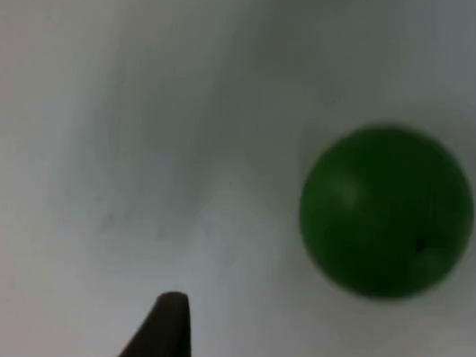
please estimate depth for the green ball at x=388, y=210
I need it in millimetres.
132 millimetres

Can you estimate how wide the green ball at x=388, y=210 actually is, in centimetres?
4.4 centimetres

